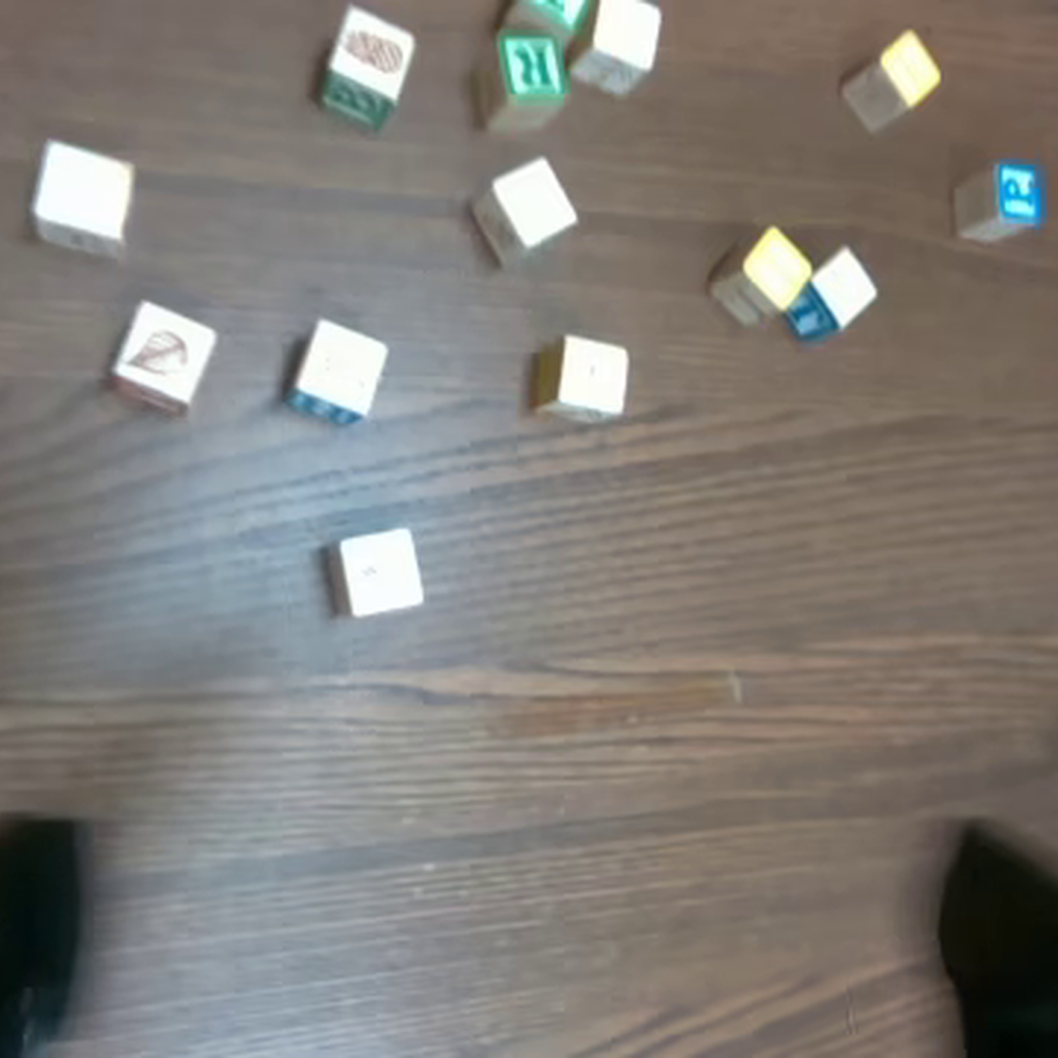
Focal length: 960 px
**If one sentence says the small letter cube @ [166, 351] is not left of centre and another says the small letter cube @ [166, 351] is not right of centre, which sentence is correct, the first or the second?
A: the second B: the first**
A

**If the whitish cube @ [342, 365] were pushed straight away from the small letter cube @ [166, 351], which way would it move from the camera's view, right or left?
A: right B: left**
A

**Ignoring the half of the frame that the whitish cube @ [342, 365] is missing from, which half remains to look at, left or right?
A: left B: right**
A

